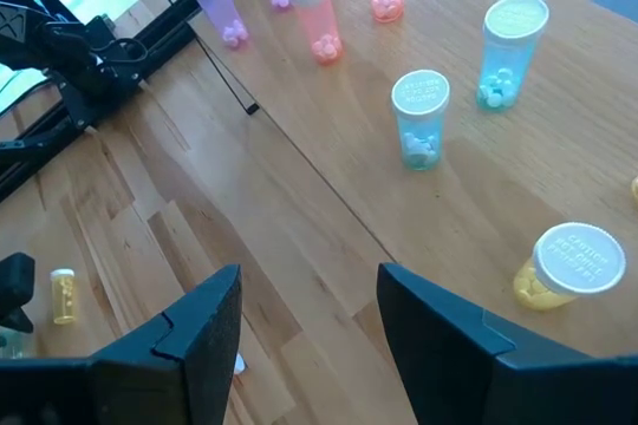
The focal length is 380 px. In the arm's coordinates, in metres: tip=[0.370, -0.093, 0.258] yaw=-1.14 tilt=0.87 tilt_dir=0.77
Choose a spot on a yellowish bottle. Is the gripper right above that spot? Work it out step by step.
Yellowish bottle: at (574, 269)
Where the gripper would land: (376, 334)
Gap right in the image ≈ 0.081 m
Gap up in the image ≈ 0.010 m
Image right, in the arm's axes = (cos(yaw), sin(yaw)) = (cos(-1.14), sin(-1.14)) = (0.418, -0.909)
Image up, in the arm's axes = (-sin(yaw), cos(yaw)) = (0.909, 0.418)
Move = gap right × image right + gap up × image up = 0.081 × (0.418, -0.909) + 0.010 × (0.909, 0.418) = (0.043, -0.069) m
New position = tip + move = (0.370, -0.093) + (0.043, -0.069) = (0.413, -0.162) m
Length of the move = √(0.043² + (-0.069)²) = 0.081 m
Lined up (within 0.02 m)? 0.081 ≥ 0.02, so no
